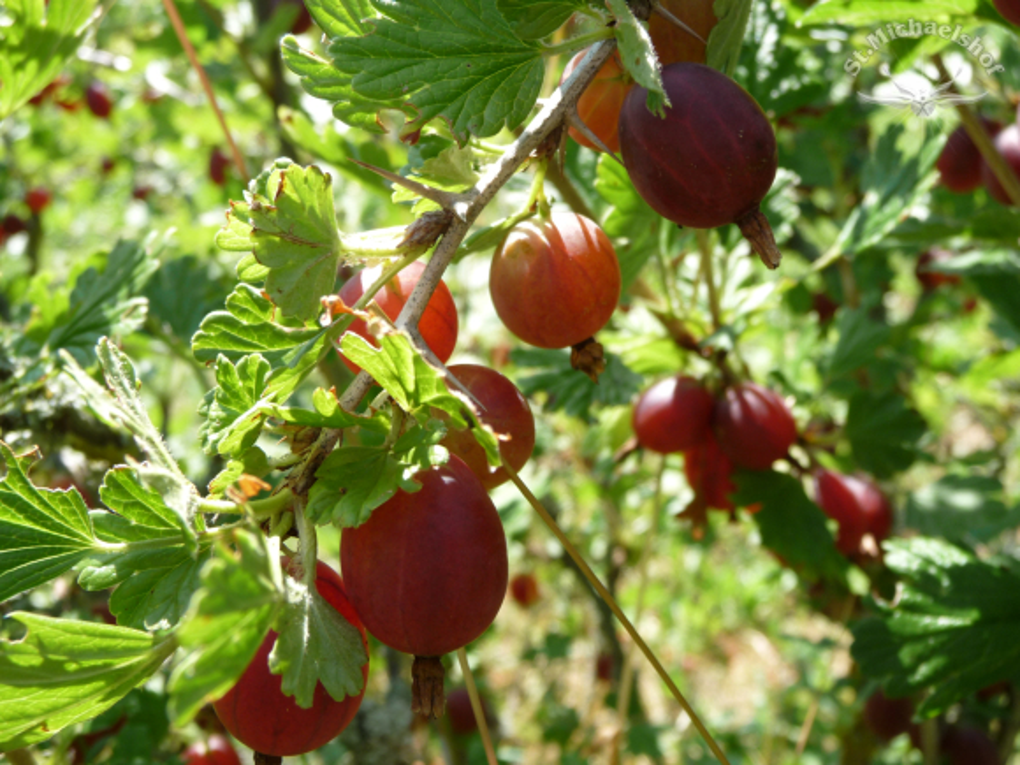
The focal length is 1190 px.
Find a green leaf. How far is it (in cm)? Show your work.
Pixel: (225, 623)
Edge pixels: (180, 725), (262, 537)
Apparent size = √((262 - 180)² + (725 - 537)²) = 205 px
Real size ≈ 2.0 cm
Distance from the camera = focal length · real size / apparent size = 1190 · 2.0 / 205 = 11.6 cm
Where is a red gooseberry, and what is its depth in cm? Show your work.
Pixel: (428, 572)
Edge pixels: (412, 707), (451, 456)
Apparent size = √((451 - 412)² + (707 - 456)²) = 254 px
Real size ≈ 3.0 cm
Distance from the camera = focal length · real size / apparent size = 1190 · 3.0 / 254 = 14.1 cm
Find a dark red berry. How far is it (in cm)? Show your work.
Pixel: (702, 153)
Edge pixels: (663, 69), (778, 264)
Apparent size = √((778 - 663)² + (264 - 69)²) = 226 px
Real size ≈ 2.8 cm
Distance from the camera = focal length · real size / apparent size = 1190 · 2.8 / 226 = 14.7 cm
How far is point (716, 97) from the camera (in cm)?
14.5
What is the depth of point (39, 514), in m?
0.146
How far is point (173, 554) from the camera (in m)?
0.141
